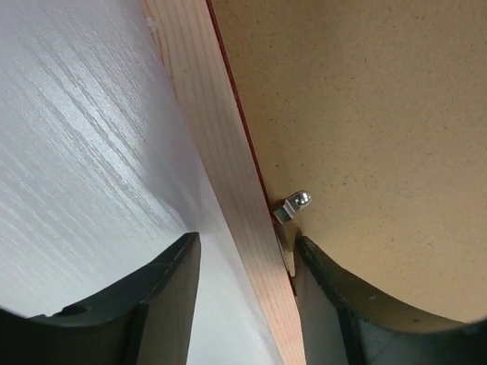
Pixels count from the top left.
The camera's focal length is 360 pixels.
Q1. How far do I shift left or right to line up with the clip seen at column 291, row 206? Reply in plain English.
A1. Best guess: 1.7 cm right.

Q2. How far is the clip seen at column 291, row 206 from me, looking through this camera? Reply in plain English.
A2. Around 13.2 cm.

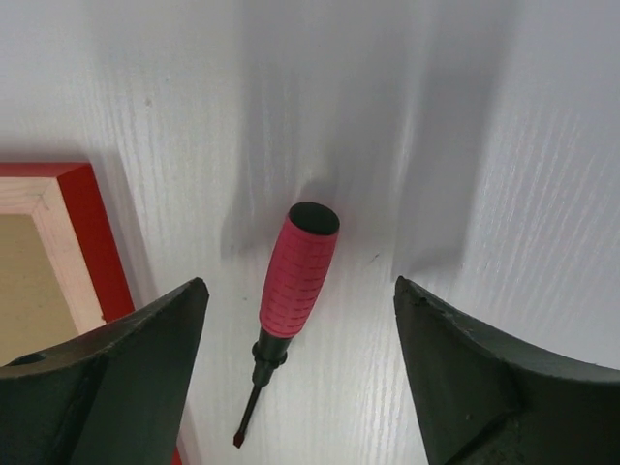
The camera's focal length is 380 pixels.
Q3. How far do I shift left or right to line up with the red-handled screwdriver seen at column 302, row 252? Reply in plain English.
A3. Best guess: 0.1 cm right.

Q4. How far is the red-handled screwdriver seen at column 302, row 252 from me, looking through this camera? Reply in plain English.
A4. Around 13.3 cm.

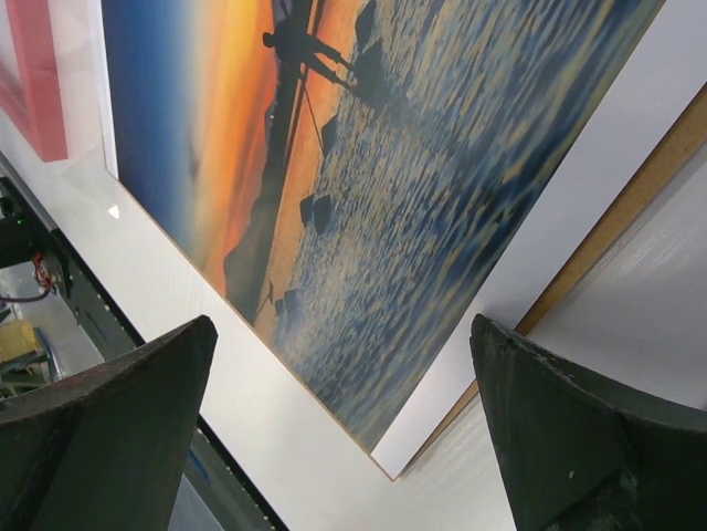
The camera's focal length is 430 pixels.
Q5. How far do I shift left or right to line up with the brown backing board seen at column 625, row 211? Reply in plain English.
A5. Best guess: 7.7 cm right.

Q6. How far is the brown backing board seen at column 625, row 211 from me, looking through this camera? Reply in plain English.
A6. Around 11.6 cm.

